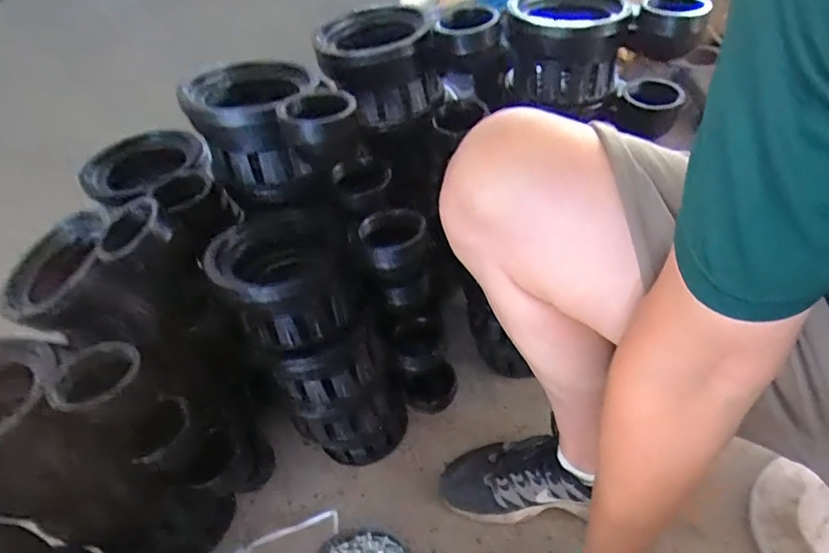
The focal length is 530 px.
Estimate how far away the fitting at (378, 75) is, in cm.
64.5
